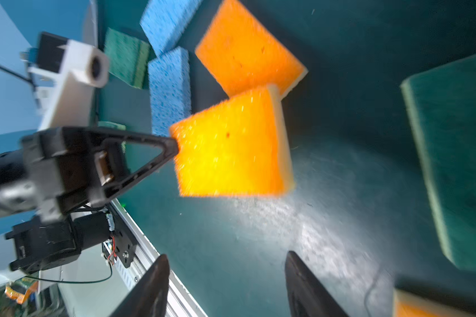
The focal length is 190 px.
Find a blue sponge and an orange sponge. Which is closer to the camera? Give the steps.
Blue sponge: pixel (169, 67), depth ~ 27.3 cm
Orange sponge: pixel (233, 157), depth ~ 15.1 cm
Compare the depths: 15.1 < 27.3
Answer: orange sponge
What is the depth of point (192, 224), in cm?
28.4
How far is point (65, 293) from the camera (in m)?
0.709
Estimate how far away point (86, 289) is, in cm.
57.4
